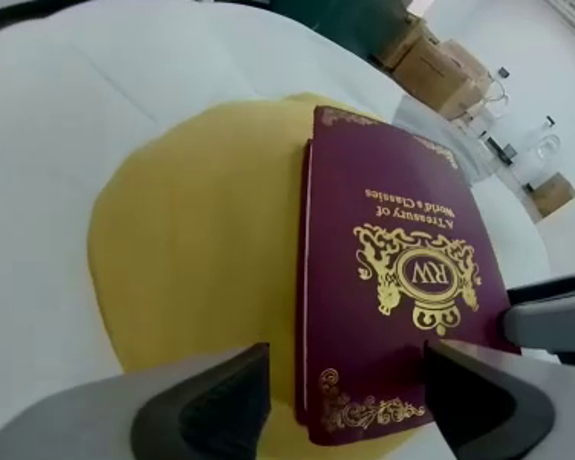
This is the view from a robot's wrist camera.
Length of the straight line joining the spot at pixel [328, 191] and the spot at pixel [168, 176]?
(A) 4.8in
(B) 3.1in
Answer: A
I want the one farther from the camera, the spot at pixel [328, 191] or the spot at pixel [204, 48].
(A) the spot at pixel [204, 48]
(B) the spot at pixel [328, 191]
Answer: A
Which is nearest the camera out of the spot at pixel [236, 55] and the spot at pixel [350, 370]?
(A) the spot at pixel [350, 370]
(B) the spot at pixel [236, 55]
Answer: A
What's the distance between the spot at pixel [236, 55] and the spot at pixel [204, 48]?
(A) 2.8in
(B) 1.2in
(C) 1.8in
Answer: C
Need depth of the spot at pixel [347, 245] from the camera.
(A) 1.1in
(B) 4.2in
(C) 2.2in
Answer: B
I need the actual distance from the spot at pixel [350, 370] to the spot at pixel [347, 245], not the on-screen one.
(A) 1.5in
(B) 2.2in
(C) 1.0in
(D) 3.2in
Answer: B
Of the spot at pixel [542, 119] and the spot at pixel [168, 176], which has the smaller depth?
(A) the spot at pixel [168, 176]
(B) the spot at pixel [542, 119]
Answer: A
